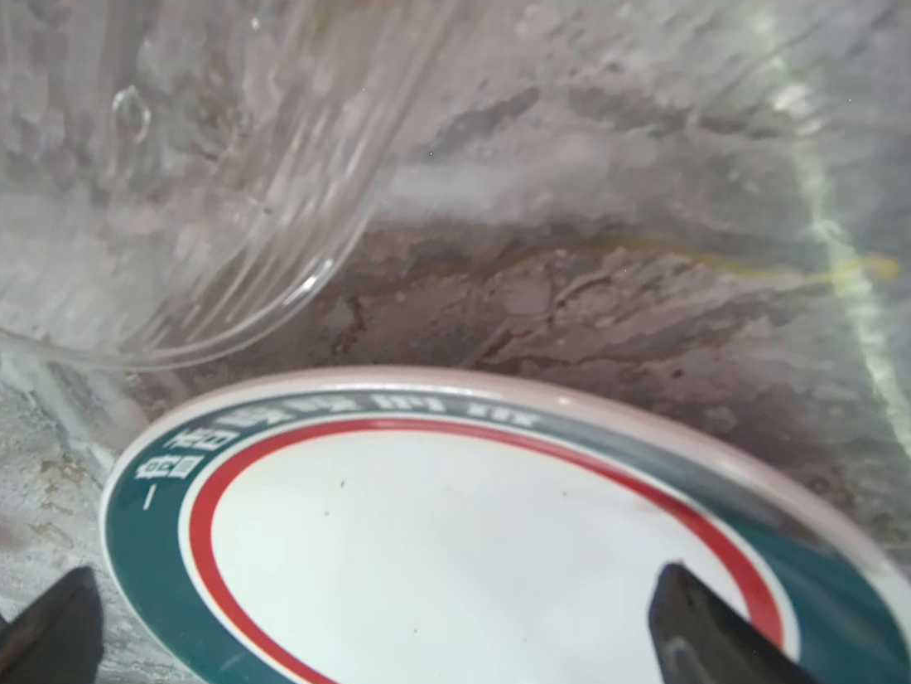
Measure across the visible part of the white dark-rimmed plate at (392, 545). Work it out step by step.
Physical size ≈ 16.6 cm
Edge pixels: (116, 578), (903, 578)
Size in pixels = 903 − 116 = 787 px
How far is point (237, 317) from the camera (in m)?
0.11
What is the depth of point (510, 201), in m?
0.09
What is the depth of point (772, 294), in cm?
8.4
